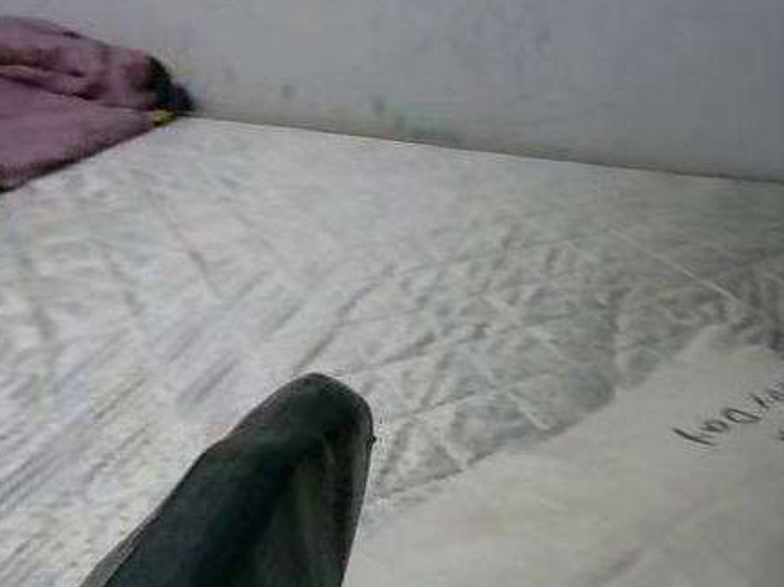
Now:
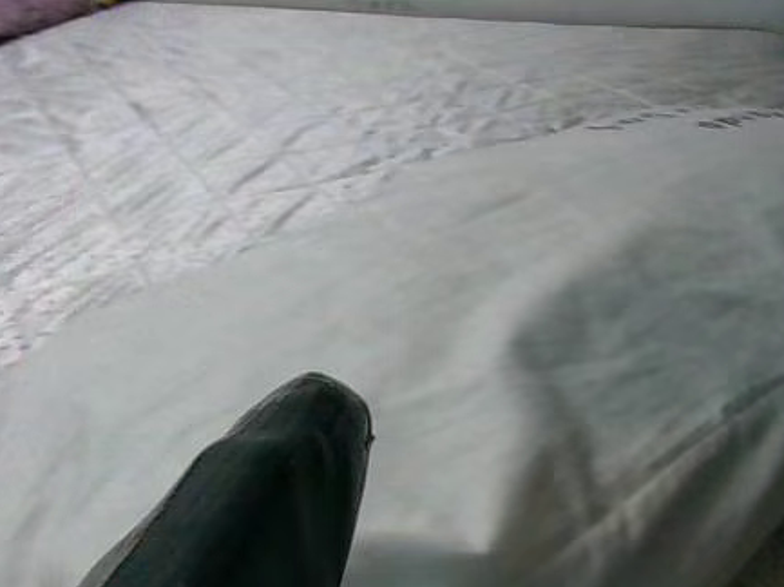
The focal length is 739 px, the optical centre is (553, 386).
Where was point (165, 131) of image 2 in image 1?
[226, 291]
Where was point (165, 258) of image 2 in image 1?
hidden
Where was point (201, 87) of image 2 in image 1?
[257, 234]
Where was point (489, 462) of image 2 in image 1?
out of view
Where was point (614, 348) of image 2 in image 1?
out of view
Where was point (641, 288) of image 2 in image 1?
out of view
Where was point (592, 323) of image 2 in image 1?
out of view
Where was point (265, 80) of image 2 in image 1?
[317, 227]
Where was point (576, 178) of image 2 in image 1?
[680, 531]
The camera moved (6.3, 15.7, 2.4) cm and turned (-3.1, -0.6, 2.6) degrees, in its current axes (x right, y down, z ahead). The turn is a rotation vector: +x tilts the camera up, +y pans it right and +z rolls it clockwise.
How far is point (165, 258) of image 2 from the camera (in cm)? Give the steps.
In image 1: hidden, so can't triangulate
Depth by eye: about 63.8 cm
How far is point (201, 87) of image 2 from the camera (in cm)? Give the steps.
In image 1: (257, 234)
Lens distortion: small
Without the rotation = (257, 234) rotated by (3.1, 0.6, -2.6) degrees = (255, 206)
Disparity in y = 206 - 87 = 119 px
Pixels from centre = 206 - 386 = -180 px
Depth = (focal length * move down - pixels from centre * move ahead) / disparity = (739 * 15.7 - (-180) * 2.4) / 119 = (11602.3 - (-432)) / 119 = 12034.3 / 119 = 101.1 cm
